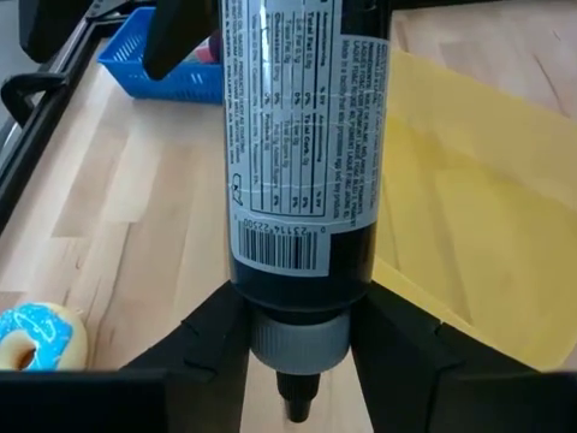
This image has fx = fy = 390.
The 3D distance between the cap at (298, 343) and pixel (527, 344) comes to 245 mm.
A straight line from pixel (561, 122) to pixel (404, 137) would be 127 mm long.
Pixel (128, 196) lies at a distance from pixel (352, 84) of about 333 mm.
